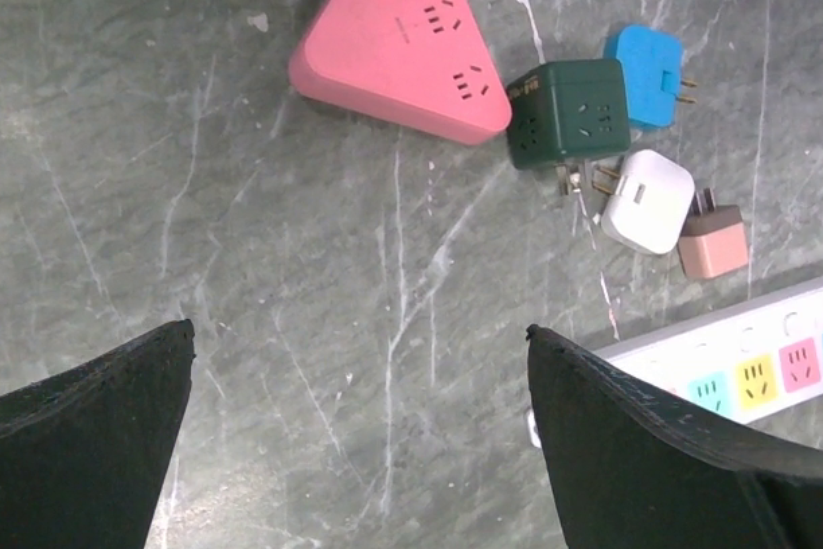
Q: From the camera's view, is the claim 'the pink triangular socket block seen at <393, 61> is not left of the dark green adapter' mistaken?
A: yes
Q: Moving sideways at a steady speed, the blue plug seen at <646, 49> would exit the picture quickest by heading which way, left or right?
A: right
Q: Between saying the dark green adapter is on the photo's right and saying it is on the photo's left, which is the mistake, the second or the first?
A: the second
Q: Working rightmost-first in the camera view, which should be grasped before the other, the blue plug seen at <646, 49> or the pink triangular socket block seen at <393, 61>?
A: the blue plug
